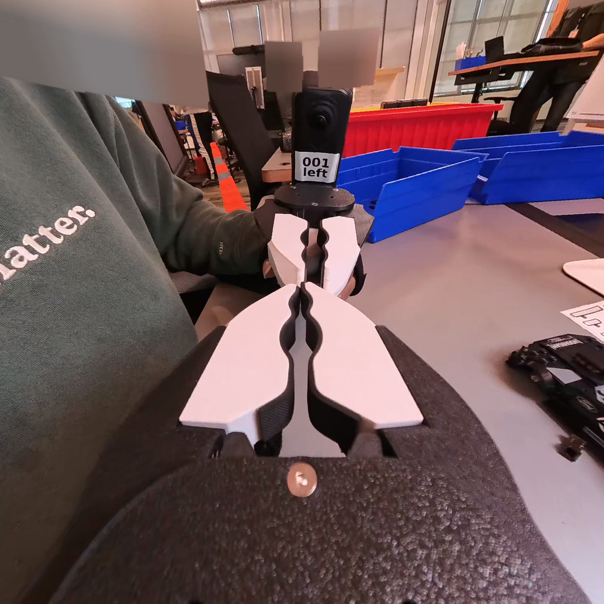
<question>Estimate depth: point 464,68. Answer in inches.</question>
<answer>Its depth is about 110.9 in.</answer>
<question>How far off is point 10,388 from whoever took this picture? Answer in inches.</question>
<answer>Estimated at 5.3 in.</answer>
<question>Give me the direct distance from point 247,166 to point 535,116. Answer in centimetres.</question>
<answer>Roughly 349.7 cm in a straight line.</answer>
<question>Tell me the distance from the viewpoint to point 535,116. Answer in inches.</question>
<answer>Somewhere near 105.8 in.</answer>
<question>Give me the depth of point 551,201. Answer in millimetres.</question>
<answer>546 mm or so.</answer>
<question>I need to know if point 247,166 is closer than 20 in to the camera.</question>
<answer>no</answer>
